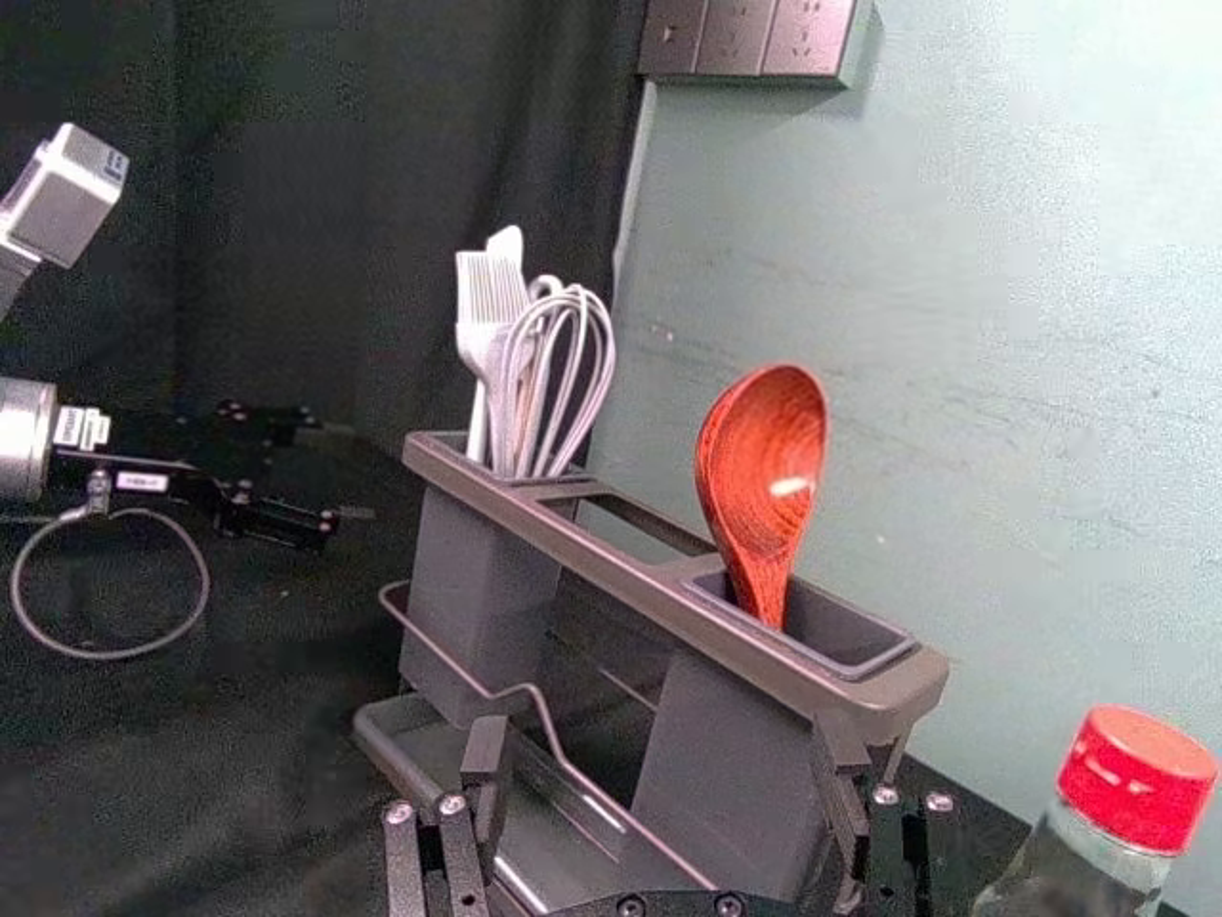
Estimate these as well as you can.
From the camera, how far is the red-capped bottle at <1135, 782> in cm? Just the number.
18.1
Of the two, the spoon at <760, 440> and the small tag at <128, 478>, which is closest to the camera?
spoon
